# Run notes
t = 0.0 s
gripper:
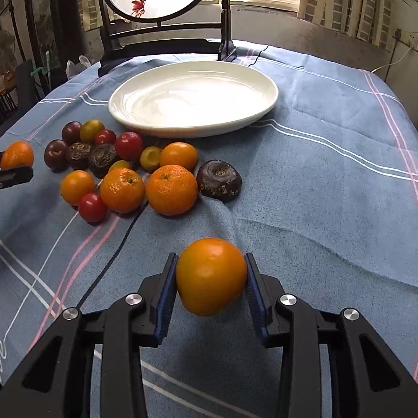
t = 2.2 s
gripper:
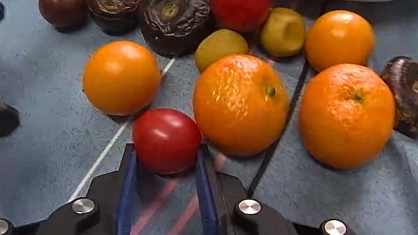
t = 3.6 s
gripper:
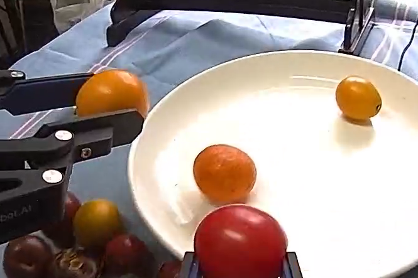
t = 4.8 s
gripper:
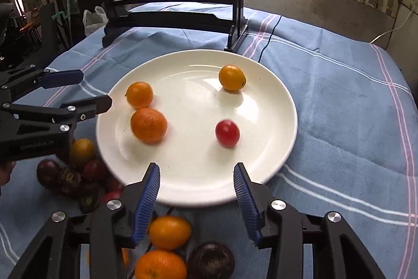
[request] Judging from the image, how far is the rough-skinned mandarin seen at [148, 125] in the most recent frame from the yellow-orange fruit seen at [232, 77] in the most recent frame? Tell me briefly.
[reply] About 13.5 cm, straight-line.
